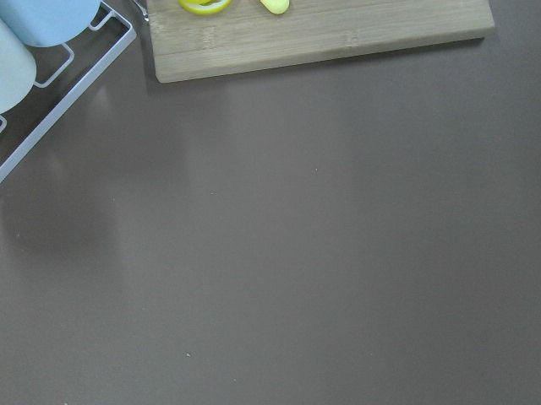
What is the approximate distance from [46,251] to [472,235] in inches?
15.33

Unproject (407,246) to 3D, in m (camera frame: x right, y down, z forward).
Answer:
(0.126, 0.039, 0.363)

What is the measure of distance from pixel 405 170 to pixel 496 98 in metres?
0.121

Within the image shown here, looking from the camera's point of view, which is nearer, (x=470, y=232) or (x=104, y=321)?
(x=104, y=321)

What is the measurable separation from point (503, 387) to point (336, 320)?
0.160m

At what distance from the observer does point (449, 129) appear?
1.251ft

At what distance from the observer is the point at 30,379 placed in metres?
0.335

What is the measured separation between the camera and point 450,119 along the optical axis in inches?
15.07

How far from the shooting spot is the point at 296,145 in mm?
373

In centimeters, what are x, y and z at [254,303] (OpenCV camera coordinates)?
(-1.5, 8.8, 35.1)

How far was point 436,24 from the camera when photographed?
0.379m

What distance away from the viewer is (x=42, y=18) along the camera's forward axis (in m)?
0.272

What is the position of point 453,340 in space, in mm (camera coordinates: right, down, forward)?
(164, 122, 353)

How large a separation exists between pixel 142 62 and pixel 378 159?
24.5cm

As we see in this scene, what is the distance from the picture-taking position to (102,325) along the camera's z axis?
344 millimetres

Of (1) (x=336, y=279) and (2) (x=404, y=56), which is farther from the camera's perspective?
(2) (x=404, y=56)

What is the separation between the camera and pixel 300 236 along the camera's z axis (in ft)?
1.184

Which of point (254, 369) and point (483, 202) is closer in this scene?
point (254, 369)

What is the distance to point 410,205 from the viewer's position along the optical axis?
0.369 metres

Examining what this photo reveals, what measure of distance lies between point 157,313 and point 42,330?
100 millimetres

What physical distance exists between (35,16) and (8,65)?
1.54 inches
